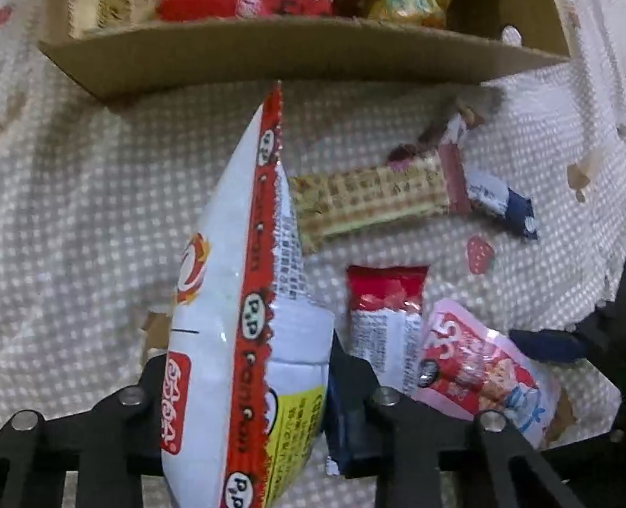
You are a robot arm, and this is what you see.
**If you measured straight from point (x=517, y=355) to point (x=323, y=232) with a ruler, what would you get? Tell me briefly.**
About 13.8 cm, straight-line.

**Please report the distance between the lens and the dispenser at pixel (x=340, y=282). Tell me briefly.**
I can't see the dispenser here.

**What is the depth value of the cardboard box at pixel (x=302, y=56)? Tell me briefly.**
It's roughly 15.4 cm from the lens.

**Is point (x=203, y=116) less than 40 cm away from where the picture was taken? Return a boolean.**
True

